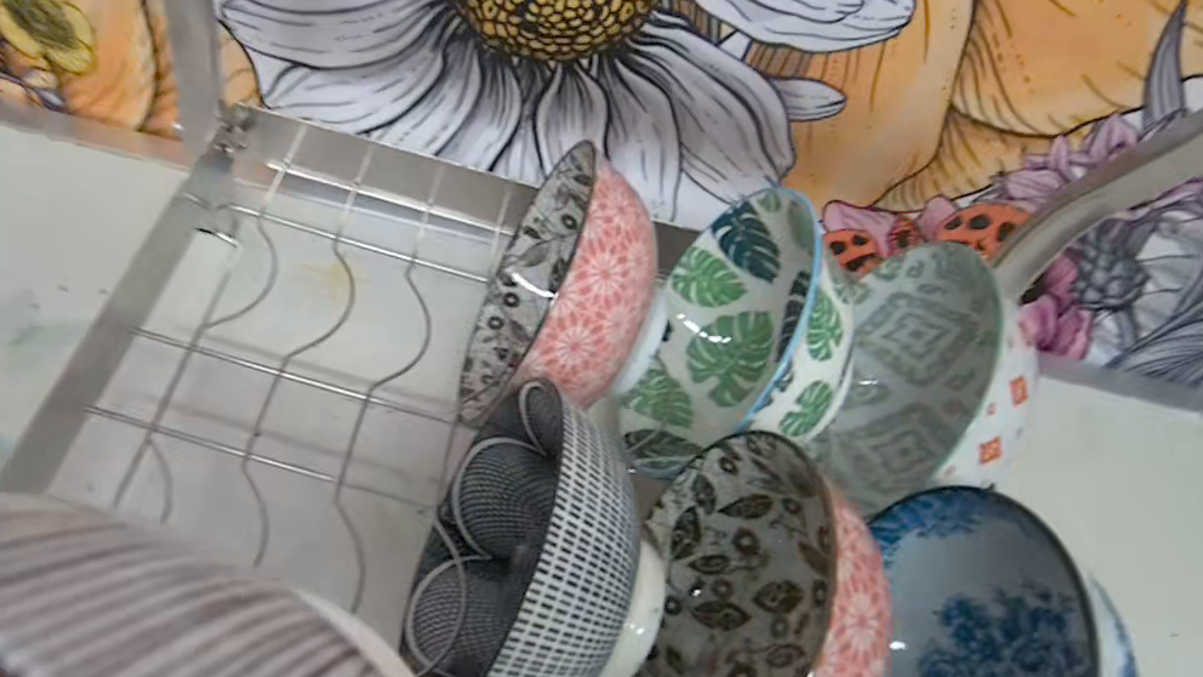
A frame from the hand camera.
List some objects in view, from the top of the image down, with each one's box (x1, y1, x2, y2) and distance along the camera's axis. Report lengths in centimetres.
grey green patterned bowl: [620, 188, 853, 478]; 37.7 cm
grey green patterned bowl: [808, 243, 1038, 513]; 31.2 cm

